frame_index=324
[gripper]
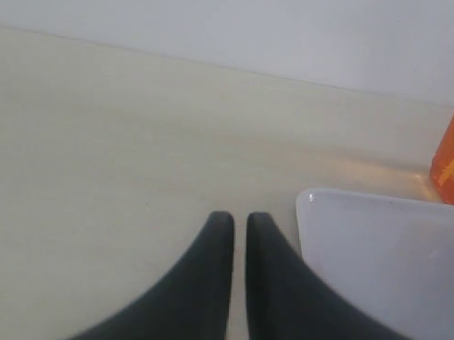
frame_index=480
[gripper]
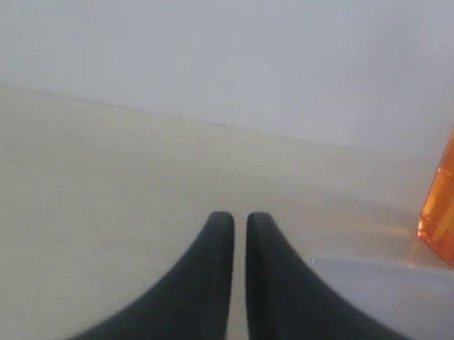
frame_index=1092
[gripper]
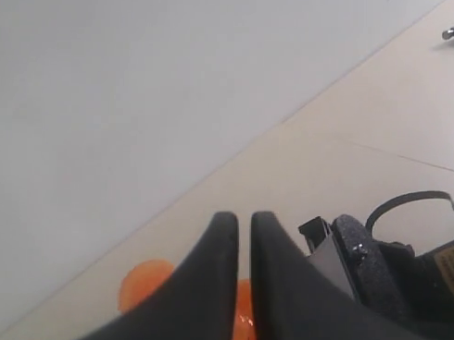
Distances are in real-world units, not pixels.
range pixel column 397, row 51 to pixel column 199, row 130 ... 22.6 in
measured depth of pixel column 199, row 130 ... 26.1 in
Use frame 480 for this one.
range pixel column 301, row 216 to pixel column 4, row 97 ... 18.6 in
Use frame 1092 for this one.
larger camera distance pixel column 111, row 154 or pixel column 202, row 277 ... Pixel column 111, row 154
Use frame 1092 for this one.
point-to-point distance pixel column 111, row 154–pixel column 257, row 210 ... 8.4 in
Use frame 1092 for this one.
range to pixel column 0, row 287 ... 20.5 in
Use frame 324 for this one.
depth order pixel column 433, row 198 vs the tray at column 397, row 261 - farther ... Pixel column 433, row 198
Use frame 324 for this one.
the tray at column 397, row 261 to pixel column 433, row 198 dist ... 4.6 in
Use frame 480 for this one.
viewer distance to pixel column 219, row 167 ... 22.9 in
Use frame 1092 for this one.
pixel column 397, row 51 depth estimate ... 39.1 in
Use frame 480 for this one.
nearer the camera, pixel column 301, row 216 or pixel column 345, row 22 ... Pixel column 301, row 216
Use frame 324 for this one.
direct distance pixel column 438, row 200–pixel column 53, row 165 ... 14.9 in
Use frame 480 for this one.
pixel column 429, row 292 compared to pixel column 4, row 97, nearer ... Pixel column 429, row 292
